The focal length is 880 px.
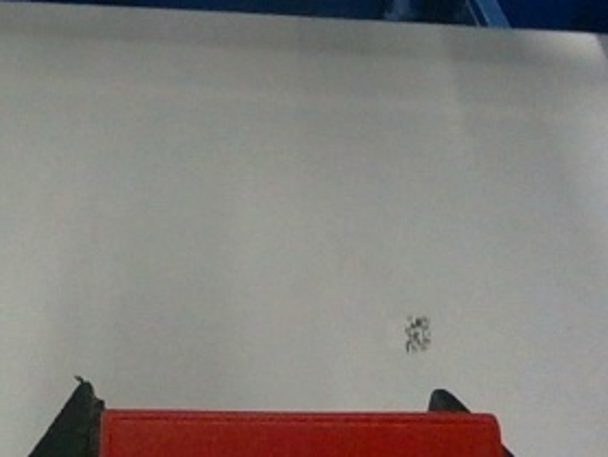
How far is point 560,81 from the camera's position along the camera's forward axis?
1.704 feet

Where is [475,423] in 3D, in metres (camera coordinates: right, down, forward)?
(0.015, 0.017, 0.082)

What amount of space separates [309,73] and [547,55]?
0.145m

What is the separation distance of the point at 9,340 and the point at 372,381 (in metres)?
0.147

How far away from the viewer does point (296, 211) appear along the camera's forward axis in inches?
16.46

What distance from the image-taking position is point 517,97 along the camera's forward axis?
0.504 metres

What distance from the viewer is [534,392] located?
1.190 ft

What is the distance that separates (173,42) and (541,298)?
25.1 centimetres

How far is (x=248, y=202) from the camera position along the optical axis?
0.419 m

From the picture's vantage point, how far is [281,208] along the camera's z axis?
418mm

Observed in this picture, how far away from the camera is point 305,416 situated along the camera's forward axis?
0.076 meters

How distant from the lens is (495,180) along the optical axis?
1.479 feet

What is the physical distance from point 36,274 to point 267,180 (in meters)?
0.123

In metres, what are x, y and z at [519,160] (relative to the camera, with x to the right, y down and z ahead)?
(0.108, -0.035, 0.464)

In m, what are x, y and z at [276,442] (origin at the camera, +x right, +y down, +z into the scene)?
(-0.002, 0.018, 0.074)

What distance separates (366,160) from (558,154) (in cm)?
10.2

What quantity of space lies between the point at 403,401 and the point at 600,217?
155 millimetres

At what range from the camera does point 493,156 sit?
1.525ft
